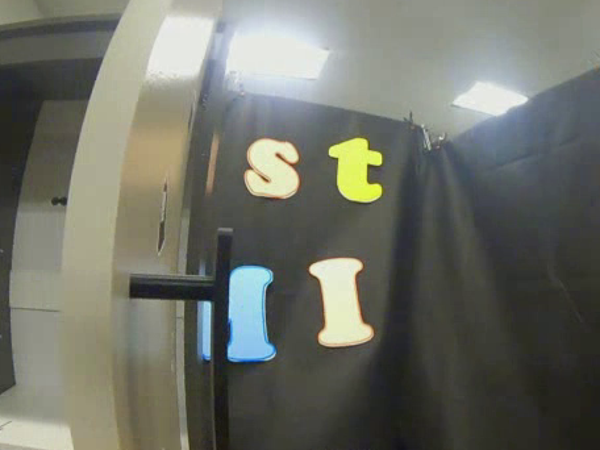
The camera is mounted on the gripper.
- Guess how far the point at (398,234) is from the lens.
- 4.5 feet
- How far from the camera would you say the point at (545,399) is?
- 2.5 feet
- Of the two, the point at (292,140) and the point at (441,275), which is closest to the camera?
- the point at (441,275)
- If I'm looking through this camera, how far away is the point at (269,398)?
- 3.5 feet
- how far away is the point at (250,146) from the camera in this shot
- 4.6 feet
